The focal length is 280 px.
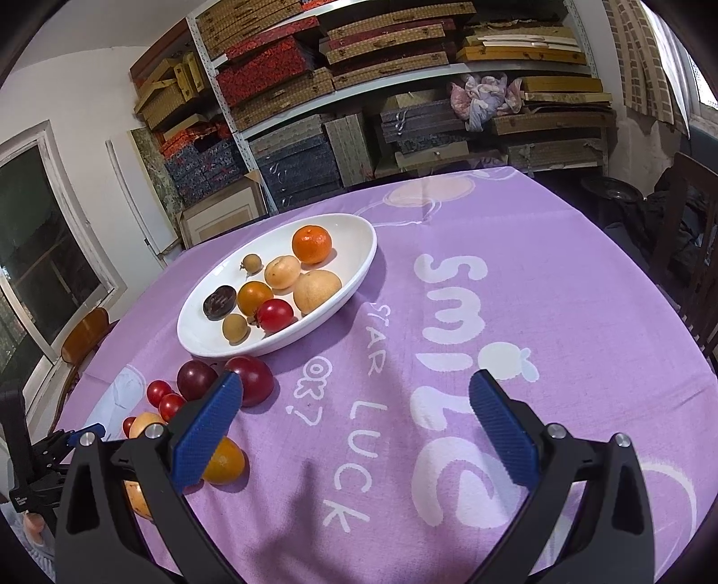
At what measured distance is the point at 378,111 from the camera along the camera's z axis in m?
1.154

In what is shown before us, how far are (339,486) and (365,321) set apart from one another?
128 mm

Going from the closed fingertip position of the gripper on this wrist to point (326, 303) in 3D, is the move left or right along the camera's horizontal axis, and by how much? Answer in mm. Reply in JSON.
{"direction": "left", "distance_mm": 24}

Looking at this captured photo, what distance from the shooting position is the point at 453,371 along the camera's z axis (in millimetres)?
173

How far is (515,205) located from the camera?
1.040 ft

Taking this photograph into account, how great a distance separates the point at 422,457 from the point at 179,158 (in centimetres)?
189.3

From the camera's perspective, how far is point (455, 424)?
133mm

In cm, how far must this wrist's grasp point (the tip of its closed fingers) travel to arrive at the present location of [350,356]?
8.6

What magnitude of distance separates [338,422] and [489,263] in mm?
198

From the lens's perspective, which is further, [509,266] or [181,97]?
[181,97]

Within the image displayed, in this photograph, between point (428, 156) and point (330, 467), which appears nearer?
point (330, 467)

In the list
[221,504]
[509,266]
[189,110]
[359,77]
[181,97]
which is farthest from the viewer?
[189,110]

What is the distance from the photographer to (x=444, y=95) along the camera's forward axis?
1037 millimetres

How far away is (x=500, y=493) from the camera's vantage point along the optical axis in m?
0.093

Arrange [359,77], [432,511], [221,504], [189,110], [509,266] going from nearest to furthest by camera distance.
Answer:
[432,511] < [221,504] < [509,266] < [359,77] < [189,110]

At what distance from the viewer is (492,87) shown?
0.833 metres

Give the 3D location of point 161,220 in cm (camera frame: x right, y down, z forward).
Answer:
(-119.5, -46.8, 134.8)

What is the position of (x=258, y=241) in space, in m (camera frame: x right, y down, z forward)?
(-0.149, -0.084, 0.403)

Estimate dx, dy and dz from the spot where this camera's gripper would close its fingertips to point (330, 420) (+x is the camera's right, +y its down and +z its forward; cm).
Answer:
(-1.8, 4.7, 4.3)

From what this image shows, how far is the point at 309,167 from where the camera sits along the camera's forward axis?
4.191 feet

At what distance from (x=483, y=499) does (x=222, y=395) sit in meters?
0.127

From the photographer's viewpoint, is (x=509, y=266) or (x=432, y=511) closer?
(x=432, y=511)

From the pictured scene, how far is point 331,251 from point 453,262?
0.503 feet

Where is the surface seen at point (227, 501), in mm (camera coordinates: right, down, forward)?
(-88, 142, 136)

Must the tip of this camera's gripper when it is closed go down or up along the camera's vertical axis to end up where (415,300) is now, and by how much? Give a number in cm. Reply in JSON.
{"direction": "up", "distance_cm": 3.3}

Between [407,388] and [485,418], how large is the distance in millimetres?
71

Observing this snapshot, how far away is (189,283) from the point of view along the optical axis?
488 mm
